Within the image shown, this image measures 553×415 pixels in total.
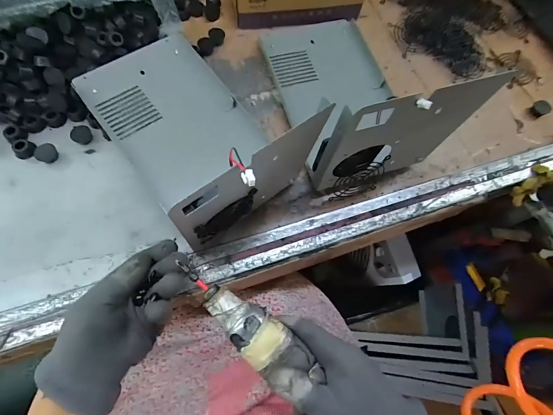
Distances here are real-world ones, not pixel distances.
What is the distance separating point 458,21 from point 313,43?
9.30 inches

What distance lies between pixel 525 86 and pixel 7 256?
29.31 inches

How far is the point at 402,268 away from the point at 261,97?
0.45 meters

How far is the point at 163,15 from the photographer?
44.2 cm

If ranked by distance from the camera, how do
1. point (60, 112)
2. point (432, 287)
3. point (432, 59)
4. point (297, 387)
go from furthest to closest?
point (432, 287)
point (432, 59)
point (60, 112)
point (297, 387)

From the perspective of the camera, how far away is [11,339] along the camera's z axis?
0.32 meters

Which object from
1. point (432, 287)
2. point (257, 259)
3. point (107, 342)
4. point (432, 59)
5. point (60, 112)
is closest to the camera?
point (107, 342)

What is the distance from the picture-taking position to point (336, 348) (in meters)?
0.25

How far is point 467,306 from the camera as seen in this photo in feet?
2.16

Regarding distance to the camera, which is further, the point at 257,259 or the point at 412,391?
the point at 412,391

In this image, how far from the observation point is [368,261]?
71.0 cm

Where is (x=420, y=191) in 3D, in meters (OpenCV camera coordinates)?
(0.188, -0.021, 0.396)

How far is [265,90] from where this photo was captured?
0.45 metres

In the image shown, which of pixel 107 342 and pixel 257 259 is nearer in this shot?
pixel 107 342

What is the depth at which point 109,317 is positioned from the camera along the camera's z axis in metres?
0.26

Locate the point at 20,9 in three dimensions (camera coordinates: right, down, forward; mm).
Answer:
(-319, -247, 378)

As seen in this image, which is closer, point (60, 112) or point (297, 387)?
point (297, 387)

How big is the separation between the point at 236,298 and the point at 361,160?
0.21 m

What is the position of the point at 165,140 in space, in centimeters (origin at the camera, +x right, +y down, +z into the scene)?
(-14.0, -8.4, 38.2)

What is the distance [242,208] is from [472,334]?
0.61 meters

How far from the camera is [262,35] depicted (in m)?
0.46

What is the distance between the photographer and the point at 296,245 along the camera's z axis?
1.202ft

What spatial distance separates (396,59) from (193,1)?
334mm
